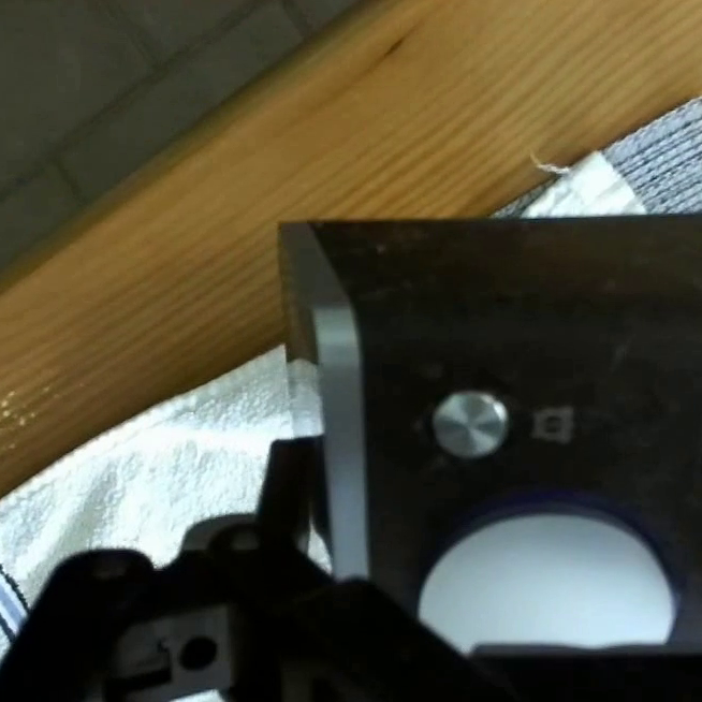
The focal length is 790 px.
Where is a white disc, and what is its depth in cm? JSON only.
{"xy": [552, 580], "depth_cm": 12.3}
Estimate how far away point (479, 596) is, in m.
0.125
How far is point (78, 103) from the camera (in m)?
0.878
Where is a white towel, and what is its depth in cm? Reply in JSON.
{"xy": [165, 472], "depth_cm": 28.8}
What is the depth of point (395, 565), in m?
0.127
